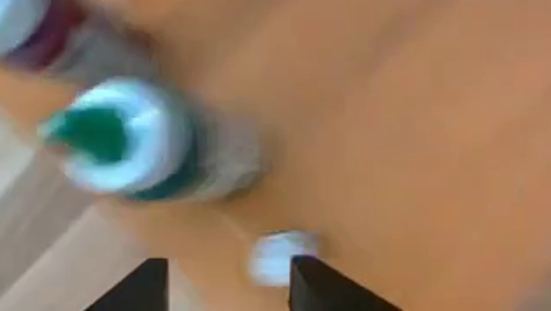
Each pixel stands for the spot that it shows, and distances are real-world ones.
Question: how far pixel column 255, row 180 from pixel column 274, row 127
Answer: 22 millimeters

Question: how far pixel column 443, row 106 from pixel column 381, row 259
Answer: 59 millimeters

Question: how far pixel column 104, row 27 from pixel column 0, row 27
Answer: 50 millimeters

Question: Seen from the camera, which is farther off, pixel column 274, row 127 or pixel column 0, row 27?
Answer: pixel column 274, row 127

